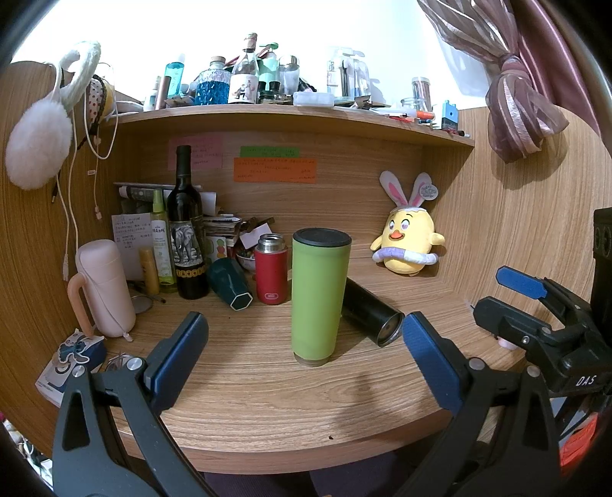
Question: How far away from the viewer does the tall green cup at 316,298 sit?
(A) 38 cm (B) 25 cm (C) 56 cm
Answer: B

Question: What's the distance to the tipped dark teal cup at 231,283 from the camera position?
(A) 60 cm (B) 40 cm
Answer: B

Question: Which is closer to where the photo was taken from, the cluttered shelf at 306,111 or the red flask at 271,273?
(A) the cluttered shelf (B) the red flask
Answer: A

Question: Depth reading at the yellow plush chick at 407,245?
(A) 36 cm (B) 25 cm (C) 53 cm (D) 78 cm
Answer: C

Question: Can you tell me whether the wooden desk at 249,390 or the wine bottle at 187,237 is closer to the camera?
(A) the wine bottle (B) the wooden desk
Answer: B

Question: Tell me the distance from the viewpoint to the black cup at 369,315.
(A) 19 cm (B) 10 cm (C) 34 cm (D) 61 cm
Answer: C

